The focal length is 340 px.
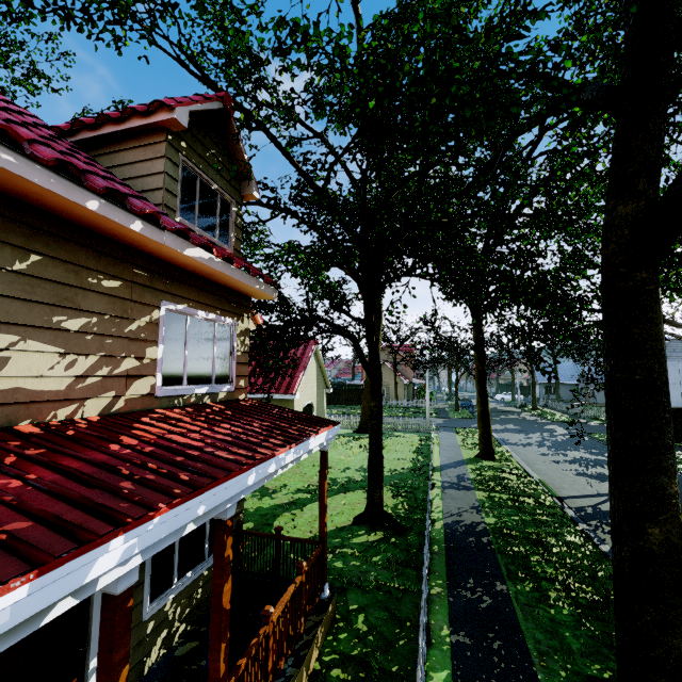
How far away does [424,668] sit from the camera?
5082 millimetres

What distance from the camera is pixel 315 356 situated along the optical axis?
23.0 metres

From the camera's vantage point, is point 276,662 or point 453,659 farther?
point 453,659

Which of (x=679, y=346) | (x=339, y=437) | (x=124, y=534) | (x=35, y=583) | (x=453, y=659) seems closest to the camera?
(x=35, y=583)

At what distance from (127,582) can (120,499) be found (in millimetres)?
525

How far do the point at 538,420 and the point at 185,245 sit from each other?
39.3 meters

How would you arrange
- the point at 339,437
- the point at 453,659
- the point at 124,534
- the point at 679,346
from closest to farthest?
the point at 124,534
the point at 453,659
the point at 339,437
the point at 679,346

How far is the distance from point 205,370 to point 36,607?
4.58 m

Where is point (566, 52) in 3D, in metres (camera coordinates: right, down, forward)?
(2.83, -3.62, 4.28)

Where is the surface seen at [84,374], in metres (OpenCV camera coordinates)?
(-2.92, 0.38, 3.89)

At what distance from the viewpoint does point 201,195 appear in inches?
237

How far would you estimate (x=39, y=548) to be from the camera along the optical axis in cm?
174

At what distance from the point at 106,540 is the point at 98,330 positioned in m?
2.90

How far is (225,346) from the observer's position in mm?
6617

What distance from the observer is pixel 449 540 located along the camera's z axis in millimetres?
9336

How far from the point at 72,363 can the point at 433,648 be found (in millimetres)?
6872

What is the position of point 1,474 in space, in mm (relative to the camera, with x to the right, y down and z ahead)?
(-2368, 933, 2379)

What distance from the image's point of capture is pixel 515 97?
4.98 metres

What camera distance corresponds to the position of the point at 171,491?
2594 millimetres

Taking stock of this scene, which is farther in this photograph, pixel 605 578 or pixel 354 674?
pixel 605 578

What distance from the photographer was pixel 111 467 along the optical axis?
2791 millimetres

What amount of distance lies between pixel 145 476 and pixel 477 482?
14.7m
